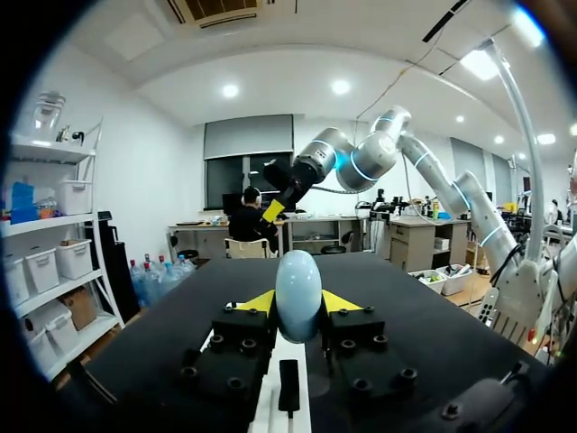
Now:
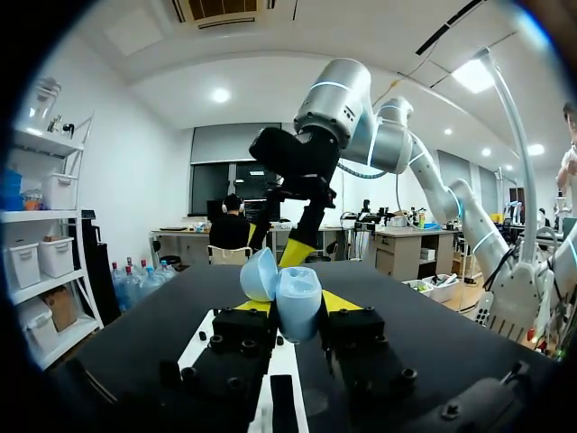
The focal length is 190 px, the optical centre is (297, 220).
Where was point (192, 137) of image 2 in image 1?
[204, 133]
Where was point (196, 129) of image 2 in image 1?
[208, 124]
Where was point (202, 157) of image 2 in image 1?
[215, 152]
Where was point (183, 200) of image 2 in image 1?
[198, 195]
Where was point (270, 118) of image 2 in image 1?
[282, 110]
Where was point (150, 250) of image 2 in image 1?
[167, 245]
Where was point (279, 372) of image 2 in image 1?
[287, 357]
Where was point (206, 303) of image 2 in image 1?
[224, 296]
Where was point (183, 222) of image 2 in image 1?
[199, 216]
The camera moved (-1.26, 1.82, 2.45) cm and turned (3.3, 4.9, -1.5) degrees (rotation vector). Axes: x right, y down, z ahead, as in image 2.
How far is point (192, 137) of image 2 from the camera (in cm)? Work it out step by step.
Match in image 1: (204, 133)
Lens distortion: too large to triangulate
Estimated depth ≈ 283.8 cm
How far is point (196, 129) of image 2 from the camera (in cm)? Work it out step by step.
Match in image 1: (208, 124)
Lens distortion: too large to triangulate
Estimated depth ≈ 283.6 cm
